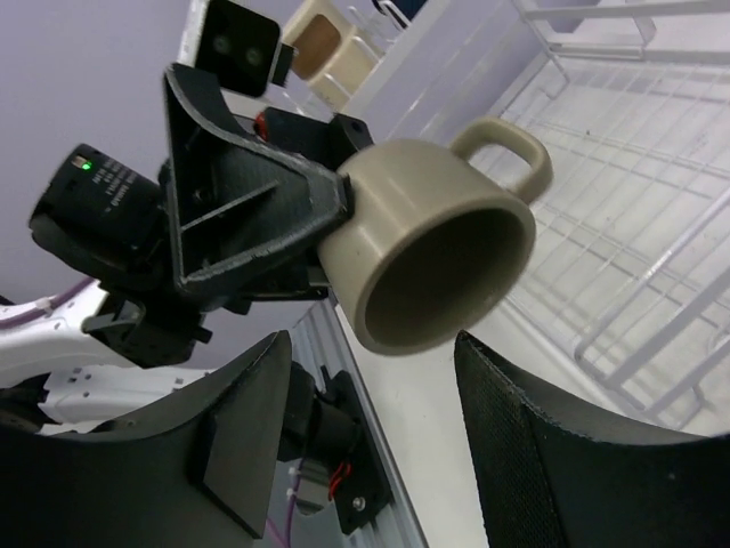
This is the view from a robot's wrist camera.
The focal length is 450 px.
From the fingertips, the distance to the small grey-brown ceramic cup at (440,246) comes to 43 millimetres.
